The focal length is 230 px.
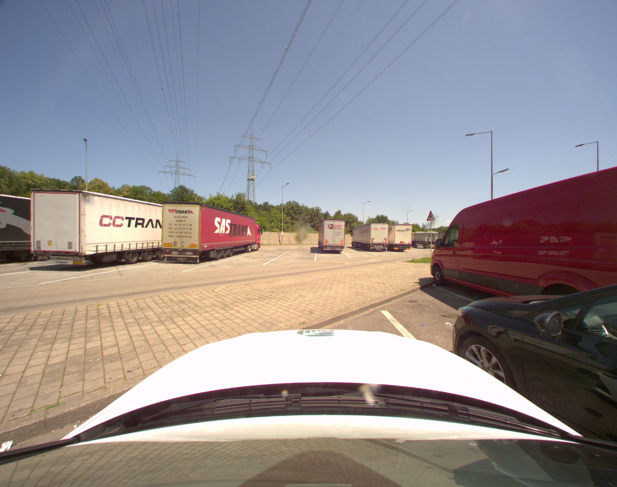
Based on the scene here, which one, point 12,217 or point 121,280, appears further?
point 12,217

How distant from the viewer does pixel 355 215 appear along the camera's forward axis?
74030 mm

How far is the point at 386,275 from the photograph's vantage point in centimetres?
949

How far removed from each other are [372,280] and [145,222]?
50.8ft

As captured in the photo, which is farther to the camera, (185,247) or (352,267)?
(185,247)

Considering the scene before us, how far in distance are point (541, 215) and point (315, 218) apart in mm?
56179

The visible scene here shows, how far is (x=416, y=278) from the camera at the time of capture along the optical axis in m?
8.83

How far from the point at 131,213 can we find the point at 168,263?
147 inches

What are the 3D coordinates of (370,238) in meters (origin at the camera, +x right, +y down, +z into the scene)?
(7.85, -0.48, 31.59)

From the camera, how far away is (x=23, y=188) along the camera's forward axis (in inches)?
2878

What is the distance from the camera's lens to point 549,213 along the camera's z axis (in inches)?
157

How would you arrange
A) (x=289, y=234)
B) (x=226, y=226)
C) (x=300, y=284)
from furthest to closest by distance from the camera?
(x=289, y=234) → (x=226, y=226) → (x=300, y=284)

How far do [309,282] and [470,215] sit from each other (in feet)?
16.8

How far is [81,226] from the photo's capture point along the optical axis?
11.4 metres

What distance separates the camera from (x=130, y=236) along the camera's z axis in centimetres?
1437

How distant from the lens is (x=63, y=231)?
37.6ft

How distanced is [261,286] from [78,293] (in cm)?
543

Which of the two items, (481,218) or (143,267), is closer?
(481,218)

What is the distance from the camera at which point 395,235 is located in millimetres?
32833

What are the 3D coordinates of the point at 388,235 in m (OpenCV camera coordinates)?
(10.43, -0.95, 31.95)

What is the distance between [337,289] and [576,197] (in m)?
5.11

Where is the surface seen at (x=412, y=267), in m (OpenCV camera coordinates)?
(5.40, 1.33, 12.46)

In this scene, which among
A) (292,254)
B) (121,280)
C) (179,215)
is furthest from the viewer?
(292,254)
